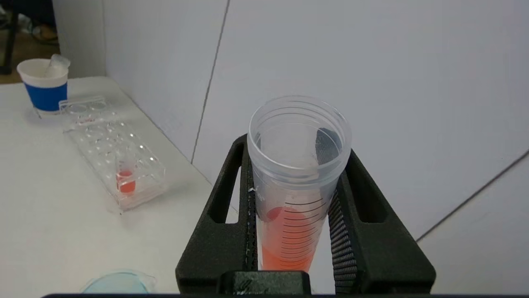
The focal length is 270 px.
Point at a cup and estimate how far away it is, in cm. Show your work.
Pixel: (44, 84)
Opposite edges: (40, 110), (43, 58)
Apparent span = sqrt((43 - 40)^2 + (110 - 58)^2) = 52 px
Actual span ≈ 10.8 cm
Distance from the camera = focal length * actual span / apparent span = 270 * 10.8 / 52 = 56.1 cm
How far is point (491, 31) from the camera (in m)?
0.228
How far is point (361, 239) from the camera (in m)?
0.075
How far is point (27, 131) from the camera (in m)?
0.527
